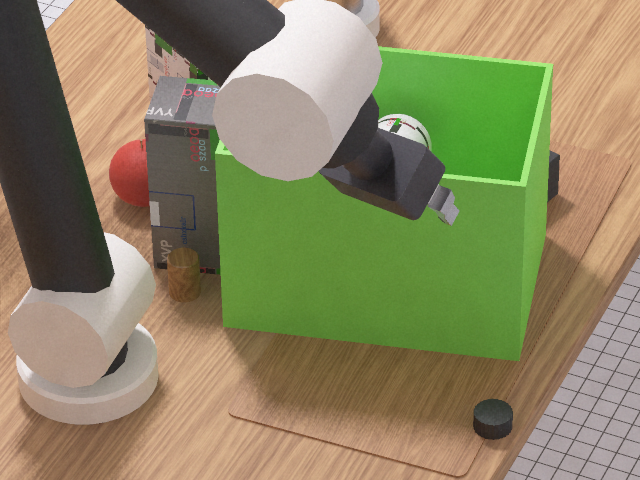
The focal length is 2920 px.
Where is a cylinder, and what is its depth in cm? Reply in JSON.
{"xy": [184, 275], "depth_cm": 294.7}
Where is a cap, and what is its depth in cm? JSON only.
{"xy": [493, 419], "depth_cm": 279.7}
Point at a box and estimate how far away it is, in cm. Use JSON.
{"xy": [183, 170], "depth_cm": 292.4}
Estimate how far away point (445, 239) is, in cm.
281.0
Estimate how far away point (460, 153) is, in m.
2.987
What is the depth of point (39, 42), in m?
2.628
